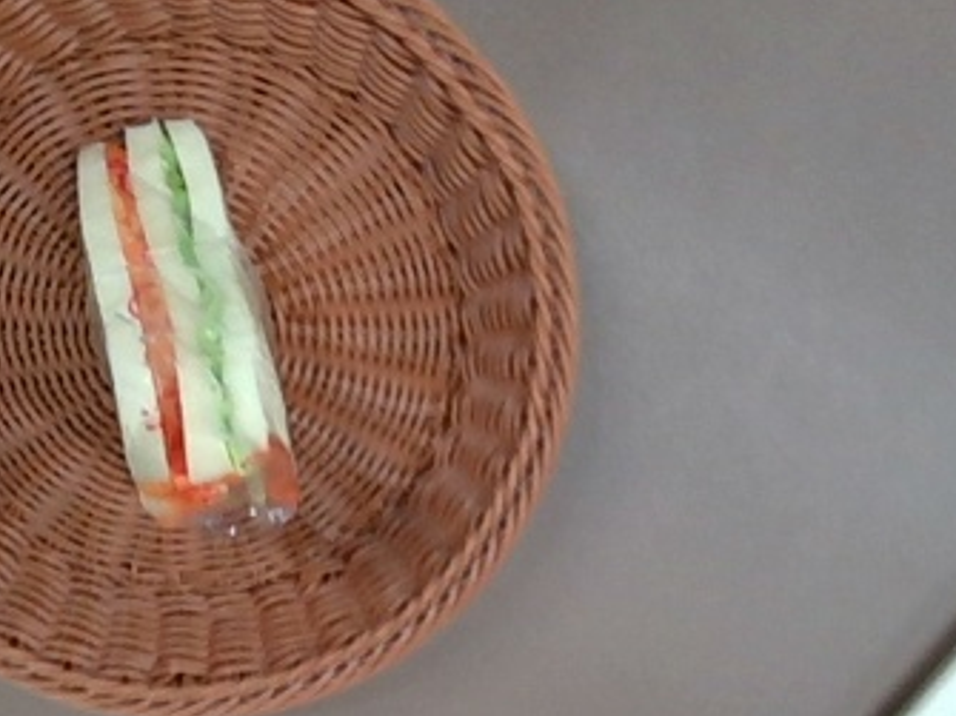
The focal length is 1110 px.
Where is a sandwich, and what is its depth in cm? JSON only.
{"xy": [184, 320], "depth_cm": 35.2}
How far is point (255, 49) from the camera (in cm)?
40.9
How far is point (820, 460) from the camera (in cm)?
46.3
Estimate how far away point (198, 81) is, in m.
0.411
